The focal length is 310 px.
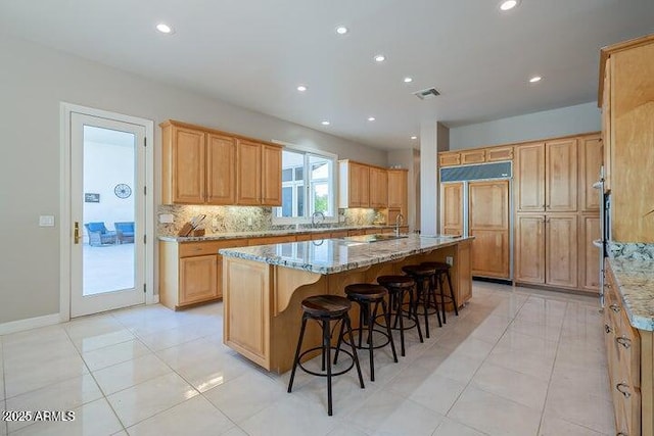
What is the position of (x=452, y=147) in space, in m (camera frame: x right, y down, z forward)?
(2.59, -1.46, 6.37)

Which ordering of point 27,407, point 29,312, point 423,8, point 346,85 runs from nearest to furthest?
1. point 27,407
2. point 423,8
3. point 29,312
4. point 346,85

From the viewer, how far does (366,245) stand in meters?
2.97

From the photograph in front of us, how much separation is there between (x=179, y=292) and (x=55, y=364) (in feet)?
4.64

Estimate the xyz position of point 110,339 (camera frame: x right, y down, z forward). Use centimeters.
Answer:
(-207, 117, 295)

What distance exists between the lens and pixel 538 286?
501 cm

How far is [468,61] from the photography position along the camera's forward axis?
3.61 meters

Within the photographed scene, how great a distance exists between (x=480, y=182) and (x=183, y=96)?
5014 mm

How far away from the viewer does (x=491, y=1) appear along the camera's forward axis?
2.57 metres

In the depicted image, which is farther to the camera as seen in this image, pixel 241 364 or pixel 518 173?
pixel 518 173

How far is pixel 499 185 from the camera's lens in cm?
525

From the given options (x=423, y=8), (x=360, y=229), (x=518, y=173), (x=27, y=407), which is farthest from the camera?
(x=360, y=229)

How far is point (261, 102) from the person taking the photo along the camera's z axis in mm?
4906

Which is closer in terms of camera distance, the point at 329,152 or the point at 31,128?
the point at 31,128

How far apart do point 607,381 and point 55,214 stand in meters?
5.28

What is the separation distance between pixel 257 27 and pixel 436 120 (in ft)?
13.0

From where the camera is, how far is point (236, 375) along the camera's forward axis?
231cm

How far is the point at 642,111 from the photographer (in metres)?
2.15

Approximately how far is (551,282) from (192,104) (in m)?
6.09

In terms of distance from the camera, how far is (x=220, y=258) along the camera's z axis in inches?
166

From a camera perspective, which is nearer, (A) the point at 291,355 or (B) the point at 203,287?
(A) the point at 291,355

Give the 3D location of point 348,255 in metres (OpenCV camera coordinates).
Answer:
(0.16, 0.28, 2.25)

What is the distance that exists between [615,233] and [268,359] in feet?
8.82
